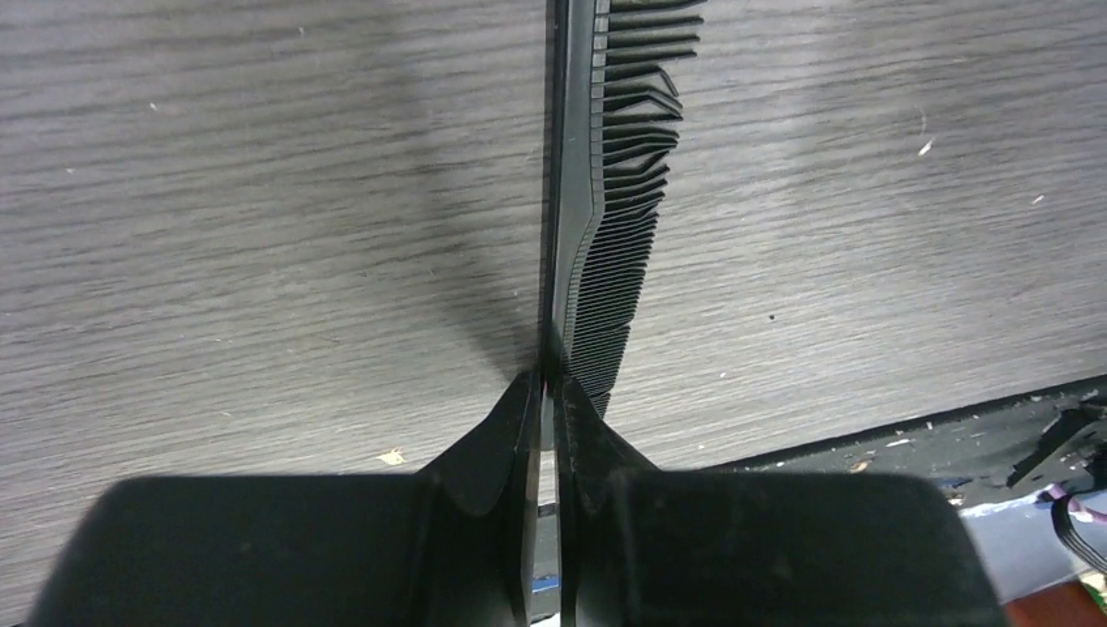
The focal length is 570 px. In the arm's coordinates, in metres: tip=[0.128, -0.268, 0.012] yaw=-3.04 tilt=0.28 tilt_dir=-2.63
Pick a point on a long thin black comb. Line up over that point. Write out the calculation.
Long thin black comb: at (616, 35)
Where the gripper would land: (539, 379)
Error right in the picture ≈ 0.013 m
Error up in the picture ≈ 0.086 m
Picture right, in the arm's axes = (cos(yaw), sin(yaw)) = (cos(-3.04), sin(-3.04)) = (-0.995, -0.101)
Picture up, in the arm's axes = (-sin(yaw), cos(yaw)) = (0.101, -0.995)
Move = error right × picture right + error up × picture up = 0.013 × (-0.995, -0.101) + 0.086 × (0.101, -0.995) = (-0.004, -0.087) m
Target = tip + move = (0.128, -0.268) + (-0.004, -0.087) = (0.124, -0.355) m
Length of the move = √((-0.004)² + (-0.087)²) = 0.087 m
Lined up to begin with (within 0.02 m)? 0.087 ≥ 0.02, so no
